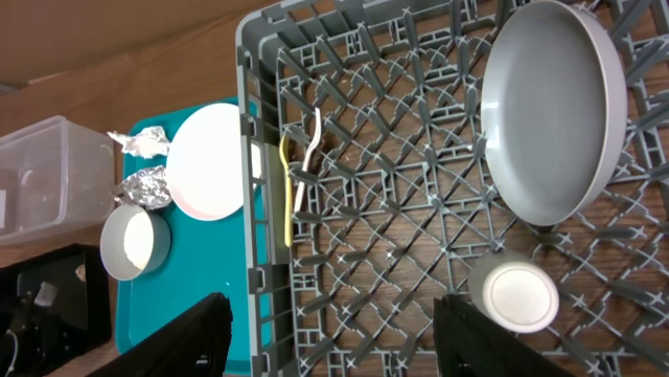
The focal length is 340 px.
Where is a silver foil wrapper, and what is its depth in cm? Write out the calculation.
Position in the image: (142, 187)
Endpoints: (116, 196), (167, 184)
Span in the image = √((167 − 116)² + (196 − 184)²) = 52 px
True span ≈ 8.2 cm
Depth = focal length × true span / span in the image = 340 × 8.2 / 52 = 53.6 cm
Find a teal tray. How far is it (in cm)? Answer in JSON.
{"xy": [203, 268], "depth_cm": 53.0}
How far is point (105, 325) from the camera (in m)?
0.579
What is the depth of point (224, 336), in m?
0.092
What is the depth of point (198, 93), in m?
0.592
